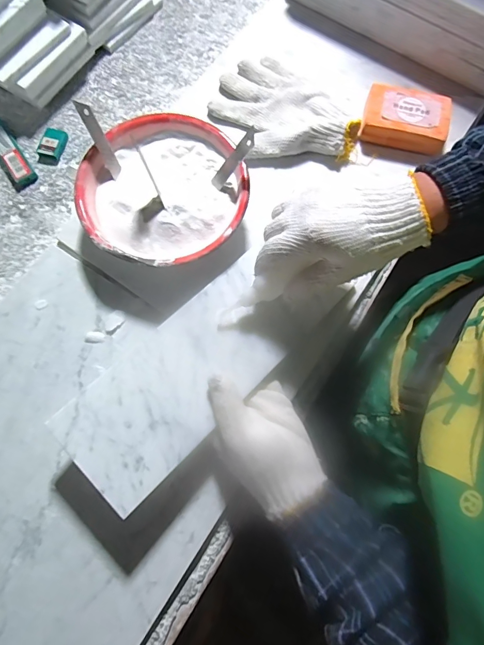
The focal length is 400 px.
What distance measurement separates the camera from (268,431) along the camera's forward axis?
1.117 ft

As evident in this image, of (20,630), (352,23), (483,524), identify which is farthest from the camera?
(352,23)

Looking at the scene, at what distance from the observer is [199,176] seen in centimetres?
41.3

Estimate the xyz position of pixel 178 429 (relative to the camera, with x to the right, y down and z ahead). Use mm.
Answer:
(-54, 90, 347)

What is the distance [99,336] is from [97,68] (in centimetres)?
35.0

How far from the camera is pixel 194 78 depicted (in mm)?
495

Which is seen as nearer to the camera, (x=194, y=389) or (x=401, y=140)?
(x=194, y=389)

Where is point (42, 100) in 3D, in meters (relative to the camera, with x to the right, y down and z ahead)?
(-0.241, -0.268, 0.482)

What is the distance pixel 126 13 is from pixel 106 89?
0.103 metres

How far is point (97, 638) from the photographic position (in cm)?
35.3

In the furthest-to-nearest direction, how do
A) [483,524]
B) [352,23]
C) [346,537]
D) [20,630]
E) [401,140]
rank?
[352,23]
[401,140]
[20,630]
[346,537]
[483,524]

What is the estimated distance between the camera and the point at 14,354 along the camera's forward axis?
407 millimetres

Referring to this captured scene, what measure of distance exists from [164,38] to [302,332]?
1.393 ft

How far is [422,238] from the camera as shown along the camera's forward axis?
1.017ft

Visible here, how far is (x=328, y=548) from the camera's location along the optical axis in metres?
0.303

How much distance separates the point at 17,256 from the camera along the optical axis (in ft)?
1.446

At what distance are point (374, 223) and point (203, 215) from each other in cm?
17.2

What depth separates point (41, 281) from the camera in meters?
0.425

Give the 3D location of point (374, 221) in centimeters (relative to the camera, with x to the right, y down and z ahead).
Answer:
(10.1, -7.7, 30.3)

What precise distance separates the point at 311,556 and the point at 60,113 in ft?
1.770

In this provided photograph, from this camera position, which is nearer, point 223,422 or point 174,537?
point 223,422

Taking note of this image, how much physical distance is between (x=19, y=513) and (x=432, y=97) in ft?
1.983

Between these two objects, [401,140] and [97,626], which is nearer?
[97,626]
